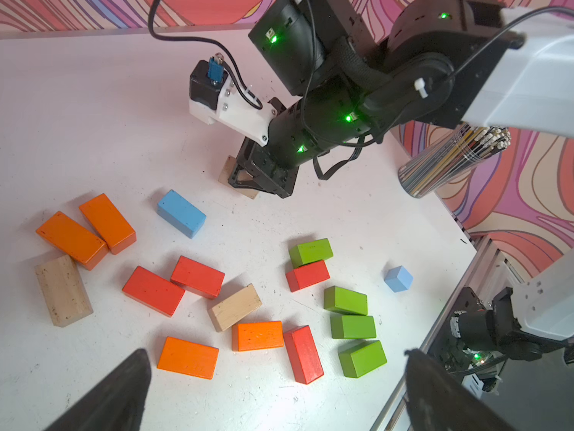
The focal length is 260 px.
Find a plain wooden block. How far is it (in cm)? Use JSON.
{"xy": [57, 273], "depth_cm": 25.6}
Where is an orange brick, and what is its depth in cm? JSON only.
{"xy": [98, 209], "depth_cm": 29.6}
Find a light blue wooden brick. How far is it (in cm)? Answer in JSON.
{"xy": [182, 214], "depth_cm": 33.8}
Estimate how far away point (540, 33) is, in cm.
16.2
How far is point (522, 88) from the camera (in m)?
0.174
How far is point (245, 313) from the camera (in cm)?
31.6
